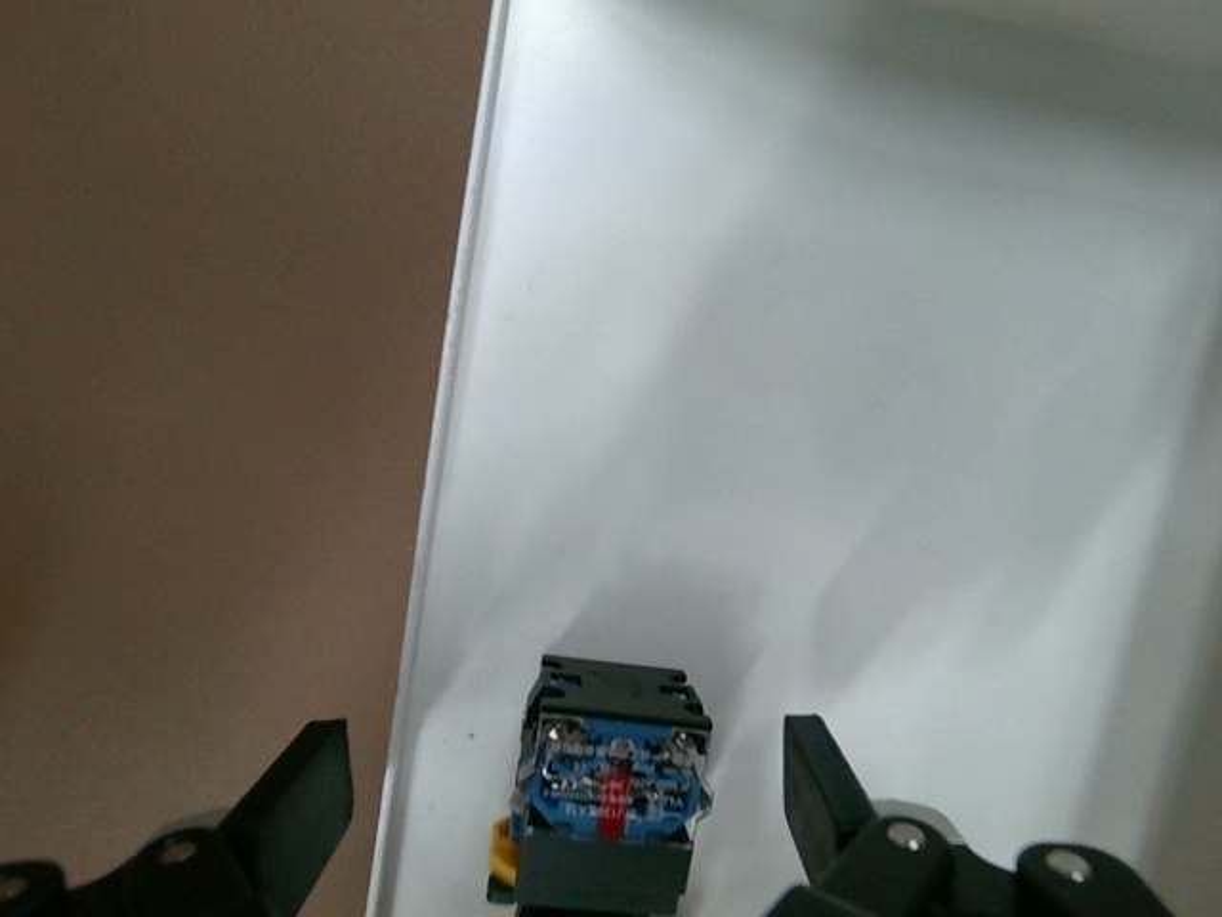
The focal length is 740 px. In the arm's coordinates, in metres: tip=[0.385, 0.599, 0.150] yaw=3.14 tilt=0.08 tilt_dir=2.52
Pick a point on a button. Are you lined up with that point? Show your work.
Button: at (611, 795)
Going straight down, the gripper lands at: (567, 730)
Gap right in the picture ≈ 0.008 m
Gap up in the picture ≈ 0.001 m
Picture right, in the arm's axes = (cos(yaw), sin(yaw)) = (cos(3.14), sin(3.14)) = (-1.000, 0.002)
Picture up, in the arm's axes = (-sin(yaw), cos(yaw)) = (-0.002, -1.000)
Move = gap right × picture right + gap up × picture up = 0.008 × (-1.000, 0.002) + 0.001 × (-0.002, -1.000) = (-0.008, -0.001) m
New position = tip + move = (0.385, 0.599) + (-0.008, -0.001) = (0.377, 0.598) m
Length of the move = √((-0.008)² + (-0.001)²) = 0.008 m
Lined up (within 0.02 m)? 0.008 < 0.02, so yes
